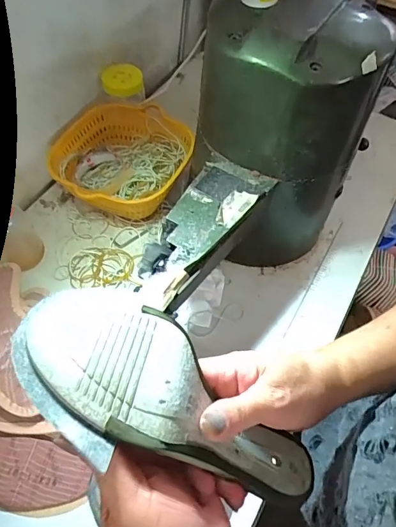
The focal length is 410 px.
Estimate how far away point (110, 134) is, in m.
0.649
